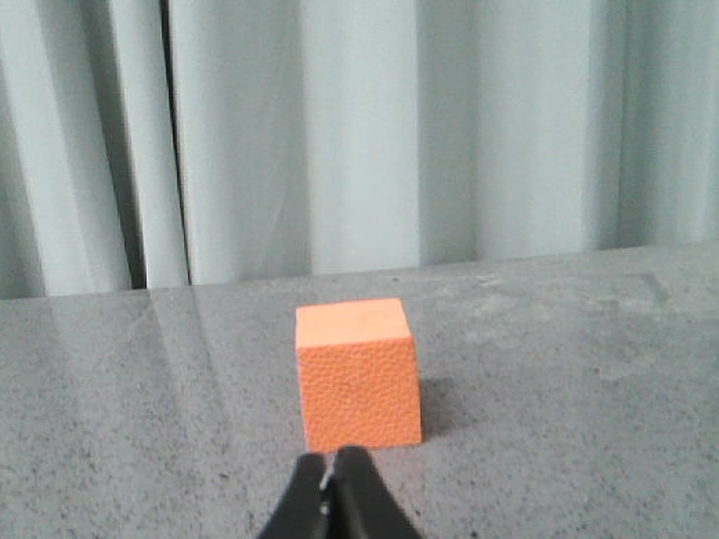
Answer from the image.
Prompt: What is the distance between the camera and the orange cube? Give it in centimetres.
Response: 33.3 centimeters

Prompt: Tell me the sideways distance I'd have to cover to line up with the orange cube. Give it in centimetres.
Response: right: 0.9 centimeters

